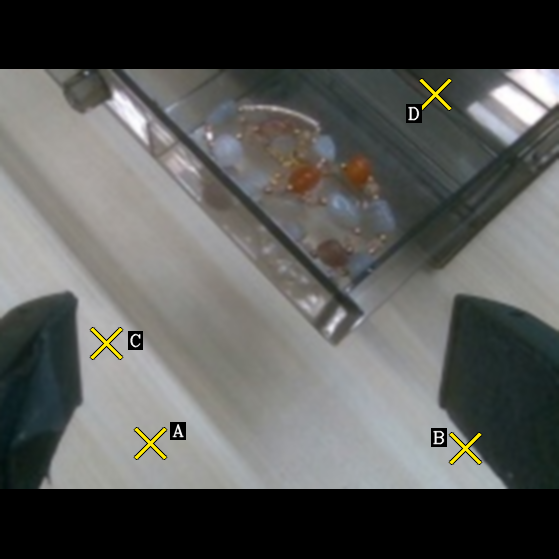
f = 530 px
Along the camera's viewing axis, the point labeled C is 20.0 centimetres out.
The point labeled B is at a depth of 21.1 centimetres.
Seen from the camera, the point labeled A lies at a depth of 18.9 centimetres.
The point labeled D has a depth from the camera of 19.0 centimetres.
